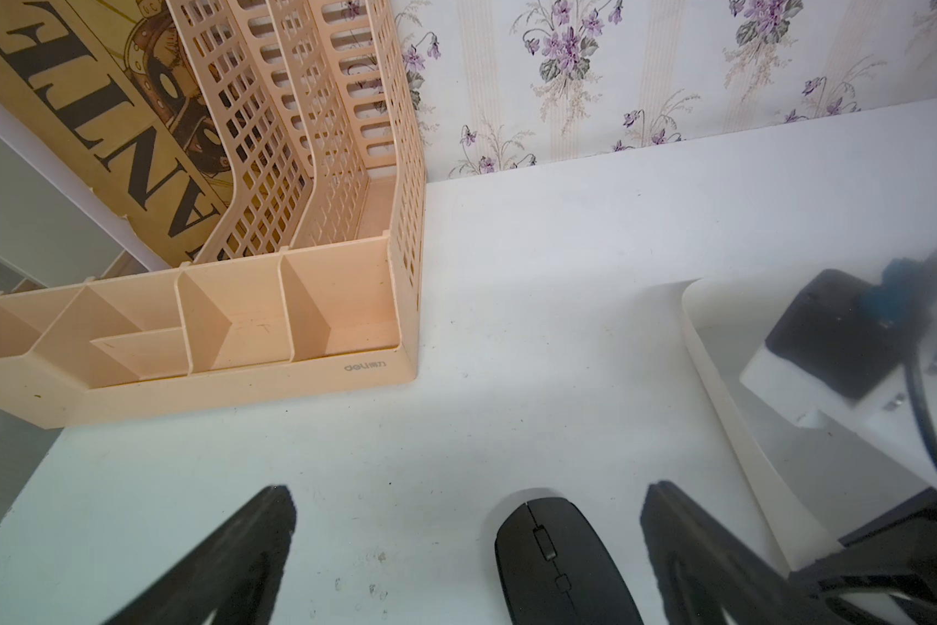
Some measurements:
Work out how the tool tip must move in its own frame to touch the scroll wheel. Give it in cm. Round it. Answer: 4 cm to the right, then 11 cm down, then 6 cm forward
Work out how the tool tip must move in its own frame to touch the black mouse. Give it in cm. Round it. Answer: 5 cm to the right, then 11 cm down, then 4 cm forward
How far must I push the gripper forward so the fingertips line up with the peach slotted file organiser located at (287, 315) in cm? Round it. Answer: 17 cm
The peach slotted file organiser right of the gripper? Answer: no
